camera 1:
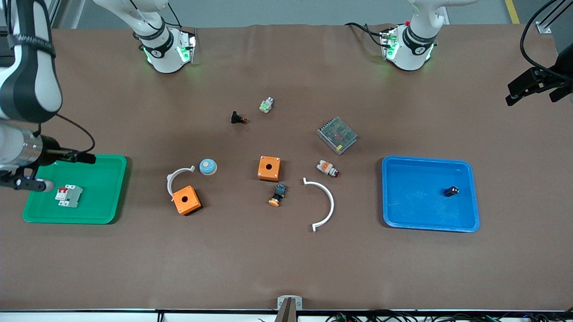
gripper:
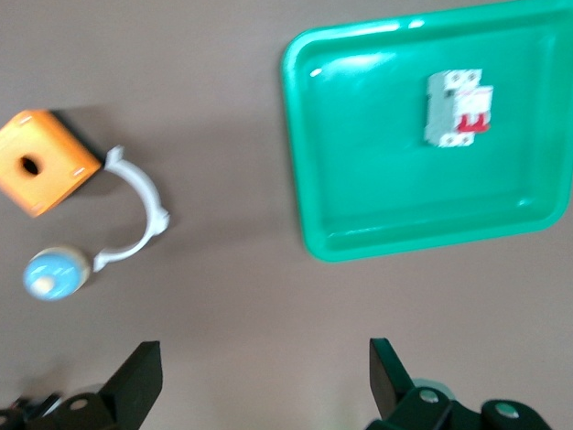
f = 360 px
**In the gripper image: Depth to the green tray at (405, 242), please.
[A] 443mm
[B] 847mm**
[A] 443mm

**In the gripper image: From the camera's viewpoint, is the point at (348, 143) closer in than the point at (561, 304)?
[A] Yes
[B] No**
[A] Yes

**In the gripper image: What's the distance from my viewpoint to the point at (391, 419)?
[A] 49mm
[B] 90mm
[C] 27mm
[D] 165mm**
[B] 90mm

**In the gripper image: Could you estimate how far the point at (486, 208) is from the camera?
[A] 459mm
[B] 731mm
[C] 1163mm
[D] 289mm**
[A] 459mm

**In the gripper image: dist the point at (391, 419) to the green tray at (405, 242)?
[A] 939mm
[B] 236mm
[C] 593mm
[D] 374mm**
[D] 374mm

